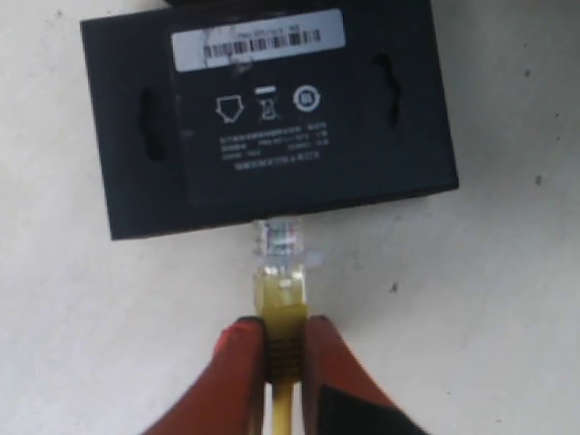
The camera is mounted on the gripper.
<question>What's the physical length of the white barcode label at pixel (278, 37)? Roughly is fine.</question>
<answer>37 millimetres</answer>
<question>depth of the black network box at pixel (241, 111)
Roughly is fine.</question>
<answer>107 millimetres</answer>
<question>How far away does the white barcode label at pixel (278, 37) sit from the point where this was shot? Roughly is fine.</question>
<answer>106 millimetres</answer>
